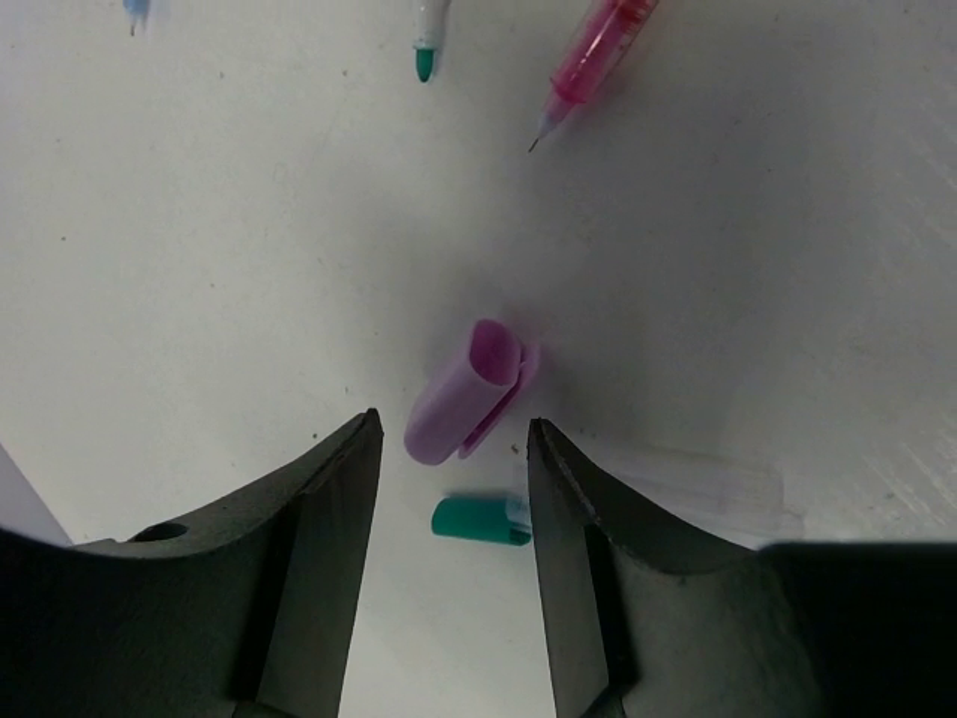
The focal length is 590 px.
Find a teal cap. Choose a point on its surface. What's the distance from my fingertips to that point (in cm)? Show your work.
Where the fingertips would meet: pixel (453, 432), depth: about 14.9 cm
Teal cap: pixel (477, 519), depth: about 17.6 cm
Ahead = object depth - fingertip depth = 17.6 - 14.9 = 2.7 cm
Right of the fingertips: about 0.6 cm
Down from the fingertips: about 3.0 cm
Distance = sqrt(ahead^2 + right^2 + down^2) = sqrt(2.7^2 + 0.6^2 + 3.0^2) = 4.1 cm
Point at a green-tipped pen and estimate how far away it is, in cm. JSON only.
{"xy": [428, 38], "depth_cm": 12.9}
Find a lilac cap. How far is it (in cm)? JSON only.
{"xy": [465, 394], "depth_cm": 14.2}
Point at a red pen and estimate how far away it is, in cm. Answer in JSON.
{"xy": [598, 53], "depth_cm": 11.1}
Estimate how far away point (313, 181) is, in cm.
17.0
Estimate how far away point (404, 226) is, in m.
0.158
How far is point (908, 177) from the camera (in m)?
0.097
